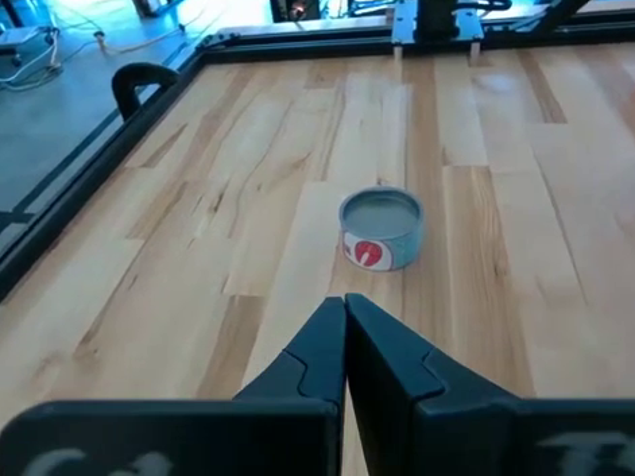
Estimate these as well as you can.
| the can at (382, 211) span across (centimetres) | 6.0 |
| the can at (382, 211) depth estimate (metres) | 0.349 |
